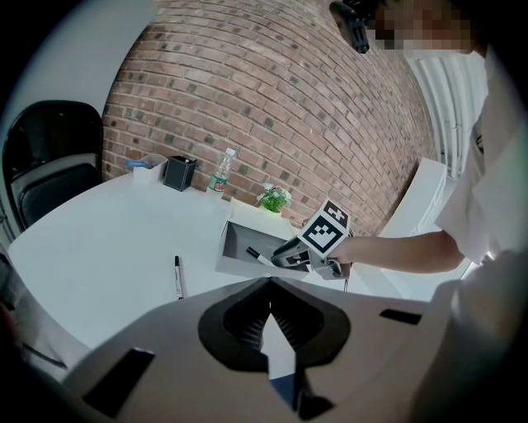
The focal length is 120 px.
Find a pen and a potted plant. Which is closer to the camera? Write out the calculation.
Pen: at (176, 259), depth ≈ 21.5 cm
Potted plant: at (275, 197), depth ≈ 51.7 cm
Depths: 21.5 < 51.7
Closer: pen
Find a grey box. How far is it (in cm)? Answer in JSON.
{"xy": [235, 260], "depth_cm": 23.5}
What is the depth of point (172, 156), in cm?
40.0
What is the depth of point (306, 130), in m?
0.510
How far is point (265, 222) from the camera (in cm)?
40.9
